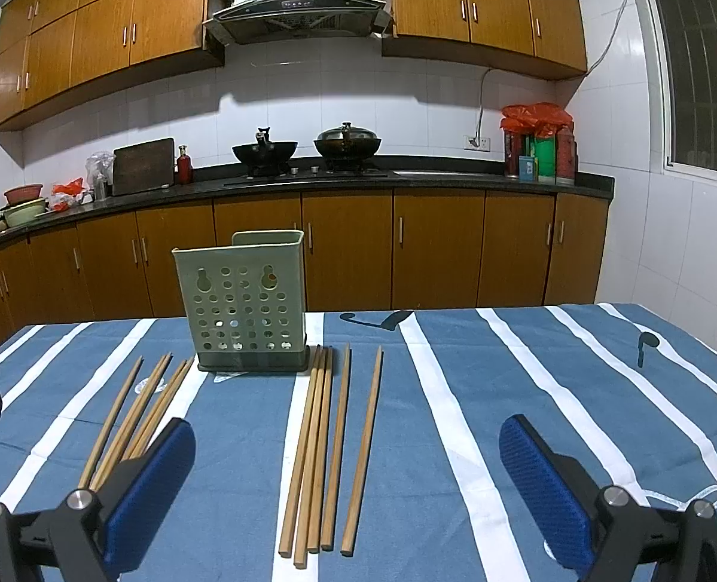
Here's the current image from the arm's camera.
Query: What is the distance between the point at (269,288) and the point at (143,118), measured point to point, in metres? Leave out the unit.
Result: 2.112
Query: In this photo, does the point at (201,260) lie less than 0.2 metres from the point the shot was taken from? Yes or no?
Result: no
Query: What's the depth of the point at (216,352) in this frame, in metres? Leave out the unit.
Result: 0.386
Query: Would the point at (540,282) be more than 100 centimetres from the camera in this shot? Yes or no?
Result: yes
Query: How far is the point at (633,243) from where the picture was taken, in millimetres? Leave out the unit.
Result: 1427
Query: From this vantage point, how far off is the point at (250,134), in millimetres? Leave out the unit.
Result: 1868
